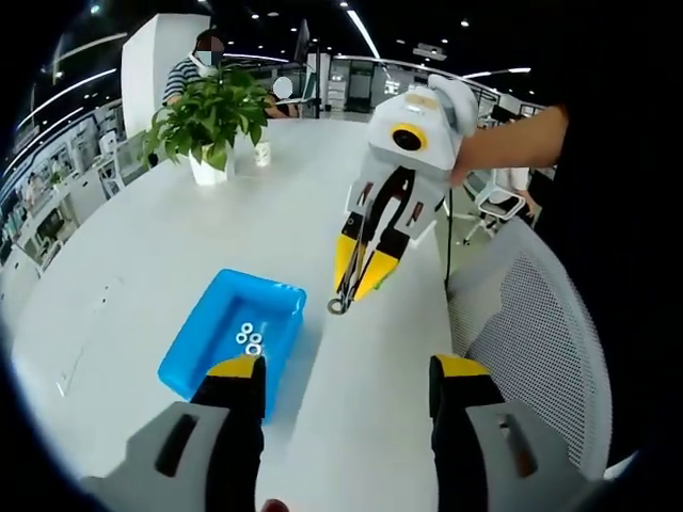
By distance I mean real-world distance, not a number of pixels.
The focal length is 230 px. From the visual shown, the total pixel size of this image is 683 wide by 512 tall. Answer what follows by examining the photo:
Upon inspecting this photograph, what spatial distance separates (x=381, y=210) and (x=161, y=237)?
467 mm

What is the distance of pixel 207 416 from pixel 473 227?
2146mm

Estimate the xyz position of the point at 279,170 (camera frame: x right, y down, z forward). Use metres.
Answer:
(-0.204, -0.264, 0.634)

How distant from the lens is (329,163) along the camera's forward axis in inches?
27.39

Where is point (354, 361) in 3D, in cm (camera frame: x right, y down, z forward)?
(1.1, 12.3, 24.4)

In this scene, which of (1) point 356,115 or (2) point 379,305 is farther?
(1) point 356,115

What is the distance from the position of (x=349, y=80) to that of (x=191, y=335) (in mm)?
6390

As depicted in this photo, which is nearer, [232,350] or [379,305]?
[232,350]

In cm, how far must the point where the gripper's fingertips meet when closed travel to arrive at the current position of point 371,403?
13.8

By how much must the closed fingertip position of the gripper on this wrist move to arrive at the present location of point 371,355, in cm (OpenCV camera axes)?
(2.8, 6.1, 13.4)

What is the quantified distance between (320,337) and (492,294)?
0.795 feet

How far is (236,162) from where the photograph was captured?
688mm

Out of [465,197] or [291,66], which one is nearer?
[465,197]

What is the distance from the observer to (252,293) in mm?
272

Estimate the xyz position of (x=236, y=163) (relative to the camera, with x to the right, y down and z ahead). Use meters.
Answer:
(-0.384, -0.325, 0.677)

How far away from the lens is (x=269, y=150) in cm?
64.4

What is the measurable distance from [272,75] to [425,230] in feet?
19.78

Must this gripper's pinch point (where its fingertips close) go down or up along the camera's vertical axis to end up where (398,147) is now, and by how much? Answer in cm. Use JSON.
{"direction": "up", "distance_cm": 14.4}

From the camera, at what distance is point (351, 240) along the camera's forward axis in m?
0.19

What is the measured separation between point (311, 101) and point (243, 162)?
1.21 m

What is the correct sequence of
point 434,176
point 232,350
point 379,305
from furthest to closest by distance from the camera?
point 379,305
point 232,350
point 434,176

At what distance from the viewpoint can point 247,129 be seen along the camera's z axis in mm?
455

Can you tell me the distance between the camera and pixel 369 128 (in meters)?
0.16

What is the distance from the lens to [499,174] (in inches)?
52.05

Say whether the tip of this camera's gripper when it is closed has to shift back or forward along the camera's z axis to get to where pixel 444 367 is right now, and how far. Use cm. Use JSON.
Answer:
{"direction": "back", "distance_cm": 2.6}

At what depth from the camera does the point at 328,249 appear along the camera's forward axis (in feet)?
1.26

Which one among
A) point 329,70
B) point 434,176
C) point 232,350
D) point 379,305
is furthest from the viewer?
point 329,70
